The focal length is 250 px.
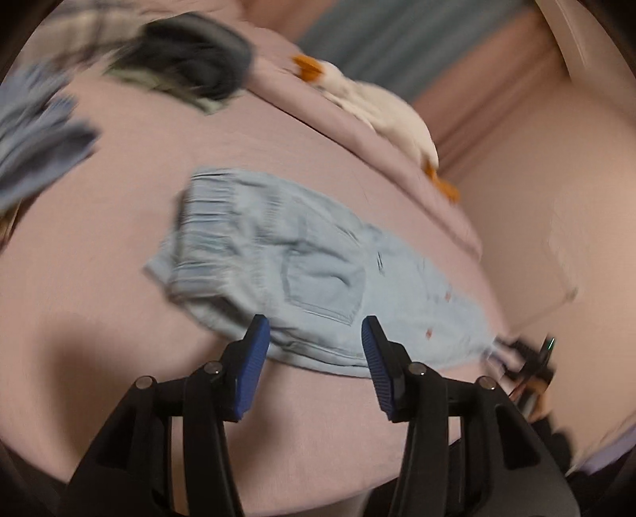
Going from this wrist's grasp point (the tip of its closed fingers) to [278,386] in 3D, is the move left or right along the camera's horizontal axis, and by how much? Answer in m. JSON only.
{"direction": "left", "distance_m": 0.025}

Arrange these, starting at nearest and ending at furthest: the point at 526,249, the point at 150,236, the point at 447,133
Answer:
the point at 150,236
the point at 526,249
the point at 447,133

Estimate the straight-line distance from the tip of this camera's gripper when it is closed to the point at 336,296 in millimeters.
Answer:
82

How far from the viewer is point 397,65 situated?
0.969m

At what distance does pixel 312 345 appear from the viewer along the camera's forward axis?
0.168 meters

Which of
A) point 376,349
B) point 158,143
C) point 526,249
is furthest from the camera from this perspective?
point 526,249

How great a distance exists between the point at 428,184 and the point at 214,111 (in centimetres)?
72.1

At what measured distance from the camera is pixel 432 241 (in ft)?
2.016

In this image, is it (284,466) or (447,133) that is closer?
(284,466)

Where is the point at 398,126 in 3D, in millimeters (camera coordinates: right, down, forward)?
(277, -456, 712)

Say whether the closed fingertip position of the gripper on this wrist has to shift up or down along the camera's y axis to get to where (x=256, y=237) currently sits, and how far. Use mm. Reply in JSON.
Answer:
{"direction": "up", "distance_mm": 51}

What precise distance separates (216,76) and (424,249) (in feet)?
1.742

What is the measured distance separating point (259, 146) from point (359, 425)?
35.3 cm

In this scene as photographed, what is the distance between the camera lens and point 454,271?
0.613 metres

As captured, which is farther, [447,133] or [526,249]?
[447,133]

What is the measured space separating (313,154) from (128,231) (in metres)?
0.361

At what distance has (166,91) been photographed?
24.8 cm

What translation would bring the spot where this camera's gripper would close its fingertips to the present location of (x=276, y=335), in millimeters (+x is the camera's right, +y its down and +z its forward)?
(-26, 15, 26)

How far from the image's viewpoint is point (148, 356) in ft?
0.344

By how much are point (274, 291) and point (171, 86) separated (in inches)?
13.01

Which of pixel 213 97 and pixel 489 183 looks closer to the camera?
pixel 213 97

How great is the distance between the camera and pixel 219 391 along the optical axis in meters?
0.067

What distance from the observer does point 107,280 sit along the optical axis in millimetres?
109

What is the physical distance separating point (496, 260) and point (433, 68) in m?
1.218

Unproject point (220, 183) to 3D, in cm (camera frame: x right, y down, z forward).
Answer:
(-6.9, -5.5, 15.9)

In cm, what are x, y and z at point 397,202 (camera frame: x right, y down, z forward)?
(20.5, -14.8, 58.9)

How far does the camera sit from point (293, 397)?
0.484ft
